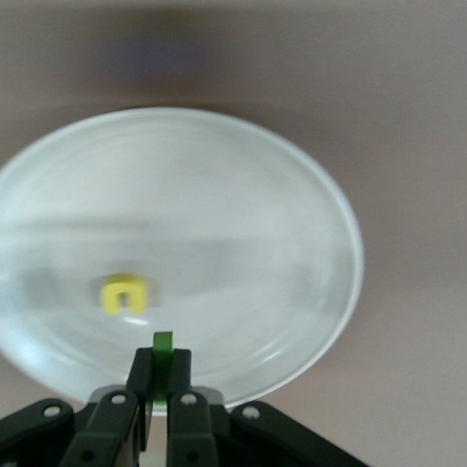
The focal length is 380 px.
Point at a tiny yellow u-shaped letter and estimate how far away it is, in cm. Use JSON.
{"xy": [127, 287], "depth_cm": 20.9}
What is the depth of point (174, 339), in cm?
23.5
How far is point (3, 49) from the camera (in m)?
0.152
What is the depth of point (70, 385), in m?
0.237
